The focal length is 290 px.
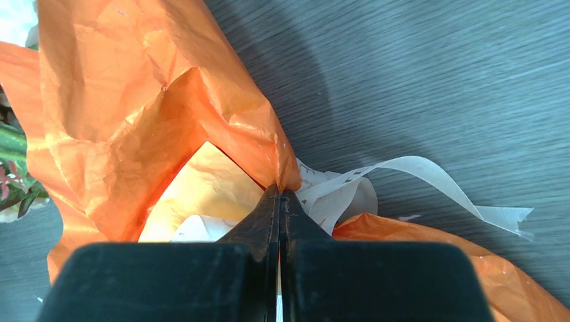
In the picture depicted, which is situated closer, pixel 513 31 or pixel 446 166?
pixel 513 31

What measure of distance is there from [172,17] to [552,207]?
213mm

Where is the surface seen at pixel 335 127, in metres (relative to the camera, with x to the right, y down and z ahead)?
(0.030, -0.021, 0.179)

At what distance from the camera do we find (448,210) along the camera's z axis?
0.172m

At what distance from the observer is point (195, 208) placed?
0.486 feet

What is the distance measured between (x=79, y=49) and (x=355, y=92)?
14.2cm

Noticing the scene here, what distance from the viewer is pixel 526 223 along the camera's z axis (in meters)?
0.159

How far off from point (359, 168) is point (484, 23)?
0.317ft

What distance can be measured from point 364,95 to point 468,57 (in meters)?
0.053

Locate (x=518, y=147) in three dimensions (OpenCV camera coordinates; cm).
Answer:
(12.0, -0.8, 14.9)

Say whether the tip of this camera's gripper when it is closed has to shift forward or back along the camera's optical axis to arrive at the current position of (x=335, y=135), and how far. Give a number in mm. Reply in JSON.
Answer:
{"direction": "forward", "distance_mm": 31}

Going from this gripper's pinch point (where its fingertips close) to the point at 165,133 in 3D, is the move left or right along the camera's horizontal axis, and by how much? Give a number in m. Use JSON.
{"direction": "left", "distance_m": 0.057}

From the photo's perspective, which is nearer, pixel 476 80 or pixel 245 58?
pixel 476 80

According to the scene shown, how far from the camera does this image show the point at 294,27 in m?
0.168

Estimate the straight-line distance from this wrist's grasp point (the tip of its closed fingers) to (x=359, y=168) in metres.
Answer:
0.060

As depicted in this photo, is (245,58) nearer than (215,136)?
No

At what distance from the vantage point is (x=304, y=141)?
0.189 metres

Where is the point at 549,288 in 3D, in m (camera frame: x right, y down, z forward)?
(0.152, 0.073, 0.166)

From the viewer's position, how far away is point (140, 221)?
0.160 metres

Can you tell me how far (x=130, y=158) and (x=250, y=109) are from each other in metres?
0.064

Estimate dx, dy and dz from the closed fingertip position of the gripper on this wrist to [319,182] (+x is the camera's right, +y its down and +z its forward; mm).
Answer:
(23, -4, 28)

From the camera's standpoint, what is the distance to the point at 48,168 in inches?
5.70

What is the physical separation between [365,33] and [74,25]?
0.144 meters

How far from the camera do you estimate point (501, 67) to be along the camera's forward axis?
5.53 inches

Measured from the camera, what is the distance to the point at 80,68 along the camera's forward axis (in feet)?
0.441
